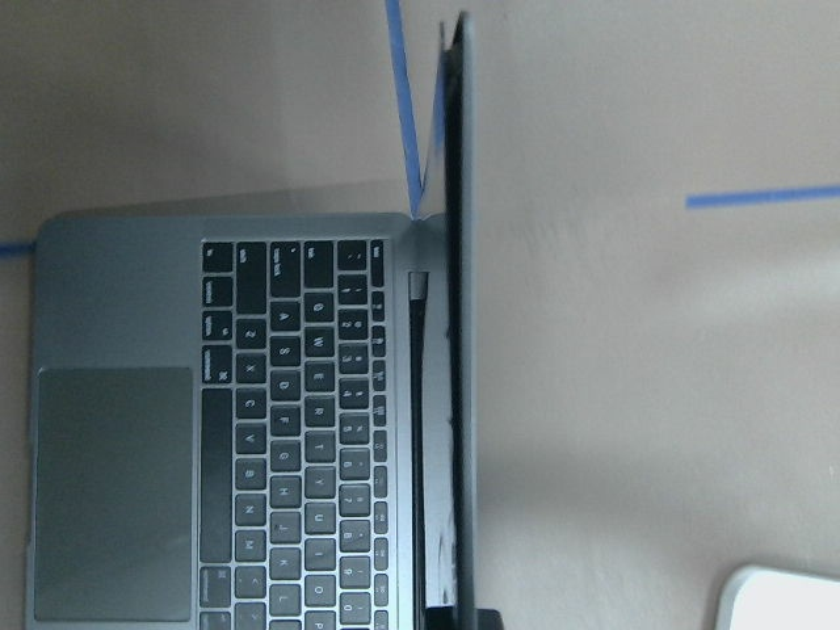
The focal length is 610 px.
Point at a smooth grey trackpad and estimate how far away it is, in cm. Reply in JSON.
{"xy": [114, 427], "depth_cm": 33.0}
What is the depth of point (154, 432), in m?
0.33
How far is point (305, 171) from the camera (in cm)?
38.3
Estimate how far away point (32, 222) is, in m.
0.34
